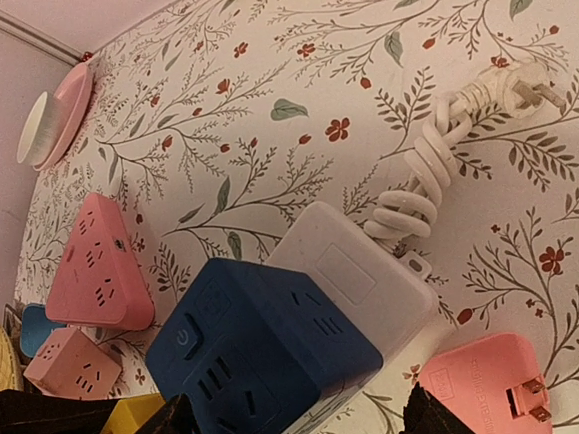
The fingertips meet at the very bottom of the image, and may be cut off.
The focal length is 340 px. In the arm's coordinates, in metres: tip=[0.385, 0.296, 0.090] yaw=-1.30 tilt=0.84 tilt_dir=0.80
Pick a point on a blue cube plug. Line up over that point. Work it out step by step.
Blue cube plug: pixel (259, 349)
Going straight down, the gripper lands at: (300, 412)
Gap right in the image ≈ -0.008 m
Gap up in the image ≈ 0.021 m
Image right, in the arm's axes = (cos(yaw), sin(yaw)) = (cos(-1.30), sin(-1.30)) = (0.267, -0.964)
Image up, in the arm's axes = (-sin(yaw), cos(yaw)) = (0.964, 0.267)
Move = gap right × image right + gap up × image up = -0.008 × (0.267, -0.964) + 0.021 × (0.964, 0.267) = (0.018, 0.013) m
New position = tip + move = (0.385, 0.296) + (0.018, 0.013) = (0.403, 0.309) m
Distance to move = √(0.018² + 0.013²) = 0.022 m
Lined up before moving (within 0.02 m)? 0.022 ≥ 0.02, so no
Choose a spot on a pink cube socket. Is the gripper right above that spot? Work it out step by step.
Pink cube socket: pixel (99, 290)
Going straight down, the gripper lands at: (300, 412)
Gap right in the image ≈ -0.213 m
Gap up in the image ≈ 0.053 m
Image right, in the arm's axes = (cos(yaw), sin(yaw)) = (cos(-1.30), sin(-1.30)) = (0.267, -0.964)
Image up, in the arm's axes = (-sin(yaw), cos(yaw)) = (0.964, 0.267)
Move = gap right × image right + gap up × image up = -0.213 × (0.267, -0.964) + 0.053 × (0.964, 0.267) = (-0.006, 0.219) m
New position = tip + move = (0.385, 0.296) + (-0.006, 0.219) = (0.379, 0.515) m
Distance to move = √((-0.006)² + 0.219²) = 0.219 m
Lined up (within 0.02 m)? 0.219 ≥ 0.02, so no
